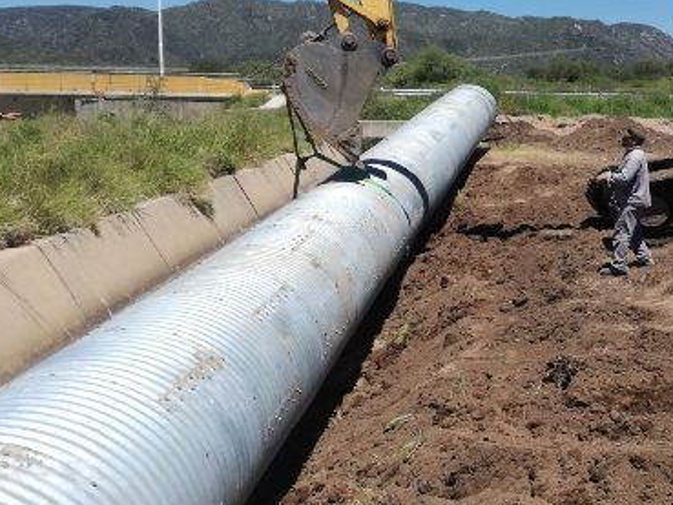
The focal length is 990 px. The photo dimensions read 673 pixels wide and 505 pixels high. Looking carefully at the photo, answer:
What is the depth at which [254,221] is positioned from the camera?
39.5 ft

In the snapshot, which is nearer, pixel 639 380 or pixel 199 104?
pixel 639 380

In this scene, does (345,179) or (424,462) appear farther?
(345,179)

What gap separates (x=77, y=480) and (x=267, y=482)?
2.69 m

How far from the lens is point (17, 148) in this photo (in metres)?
10.7

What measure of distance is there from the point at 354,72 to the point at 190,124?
5.68 meters

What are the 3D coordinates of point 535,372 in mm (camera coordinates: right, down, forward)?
(1276, 773, 6231)

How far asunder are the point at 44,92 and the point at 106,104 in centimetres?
784

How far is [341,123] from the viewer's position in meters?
9.09

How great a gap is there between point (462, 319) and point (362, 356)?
853 millimetres

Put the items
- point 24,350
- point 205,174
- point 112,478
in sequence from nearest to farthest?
point 112,478 → point 24,350 → point 205,174

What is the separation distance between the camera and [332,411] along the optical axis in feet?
22.2

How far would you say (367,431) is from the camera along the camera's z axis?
6.03 metres

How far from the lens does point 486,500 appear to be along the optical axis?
4.56 m

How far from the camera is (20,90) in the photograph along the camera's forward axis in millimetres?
34012

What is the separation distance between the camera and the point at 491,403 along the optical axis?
5749mm

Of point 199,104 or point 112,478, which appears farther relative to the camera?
point 199,104

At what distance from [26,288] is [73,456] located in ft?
13.0

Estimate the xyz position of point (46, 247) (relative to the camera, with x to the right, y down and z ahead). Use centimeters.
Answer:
(-212, -4, 747)

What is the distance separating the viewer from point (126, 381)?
12.6 feet

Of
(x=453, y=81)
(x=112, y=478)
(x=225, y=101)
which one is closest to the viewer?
(x=112, y=478)

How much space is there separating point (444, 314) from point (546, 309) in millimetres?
870

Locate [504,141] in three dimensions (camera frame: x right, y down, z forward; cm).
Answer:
(343, -227, 1996)
